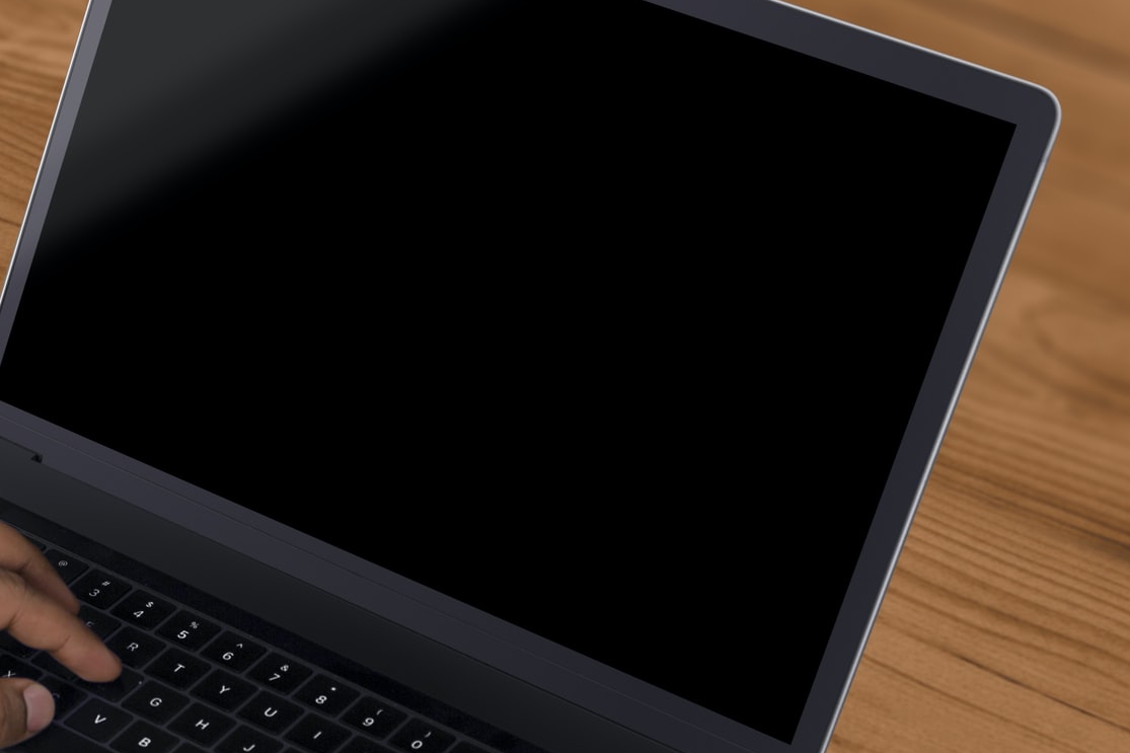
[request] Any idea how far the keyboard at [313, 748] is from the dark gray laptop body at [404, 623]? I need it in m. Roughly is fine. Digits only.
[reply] 0.06
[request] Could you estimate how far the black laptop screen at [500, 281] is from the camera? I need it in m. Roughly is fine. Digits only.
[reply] 1.09
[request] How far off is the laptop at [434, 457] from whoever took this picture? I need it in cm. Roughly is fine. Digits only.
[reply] 111
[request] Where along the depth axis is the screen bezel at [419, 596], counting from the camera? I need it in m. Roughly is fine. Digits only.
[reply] 1.12
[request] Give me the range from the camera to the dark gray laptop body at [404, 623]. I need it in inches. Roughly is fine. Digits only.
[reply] 44
